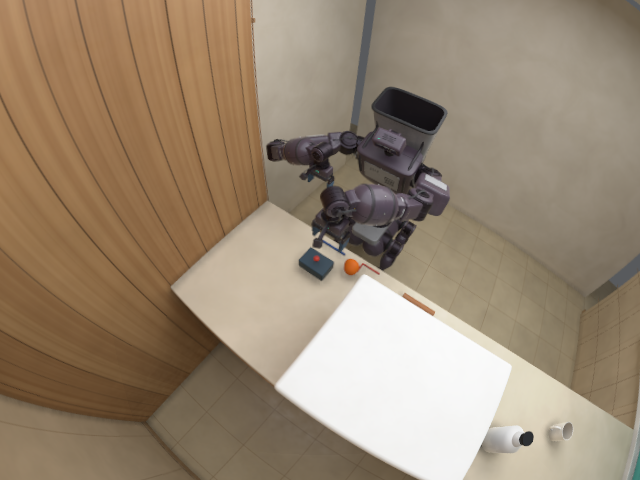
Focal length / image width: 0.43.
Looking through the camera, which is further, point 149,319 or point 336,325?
point 149,319

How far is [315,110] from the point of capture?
2020 mm

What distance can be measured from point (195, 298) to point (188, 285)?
0.254 ft

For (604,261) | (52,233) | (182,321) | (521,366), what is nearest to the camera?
(52,233)

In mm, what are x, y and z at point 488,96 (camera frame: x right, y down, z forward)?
(1418, -1207, 1776)

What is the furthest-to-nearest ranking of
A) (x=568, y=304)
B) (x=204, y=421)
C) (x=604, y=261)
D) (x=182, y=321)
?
(x=568, y=304)
(x=604, y=261)
(x=204, y=421)
(x=182, y=321)

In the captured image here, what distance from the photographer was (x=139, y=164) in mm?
699

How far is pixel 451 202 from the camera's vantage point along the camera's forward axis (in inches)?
108.30

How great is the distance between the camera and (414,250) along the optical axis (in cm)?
240.2

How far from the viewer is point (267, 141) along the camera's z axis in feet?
5.804

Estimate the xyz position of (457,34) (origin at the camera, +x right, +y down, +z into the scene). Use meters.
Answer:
(1.110, -1.658, 1.571)

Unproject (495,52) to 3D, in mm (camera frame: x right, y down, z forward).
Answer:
(1381, -1476, 1480)

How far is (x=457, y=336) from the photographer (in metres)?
0.718

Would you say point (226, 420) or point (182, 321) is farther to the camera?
point (226, 420)

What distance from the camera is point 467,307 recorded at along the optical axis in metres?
2.073

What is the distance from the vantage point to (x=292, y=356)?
0.972m

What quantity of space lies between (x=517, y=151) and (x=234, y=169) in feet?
7.616

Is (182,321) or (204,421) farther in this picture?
(204,421)

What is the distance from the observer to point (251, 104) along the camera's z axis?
3.159ft

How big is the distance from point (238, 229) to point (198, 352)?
95.7 centimetres

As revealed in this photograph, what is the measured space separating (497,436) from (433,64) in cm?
257.7

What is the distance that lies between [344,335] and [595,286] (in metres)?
3.311

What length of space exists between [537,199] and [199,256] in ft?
9.228
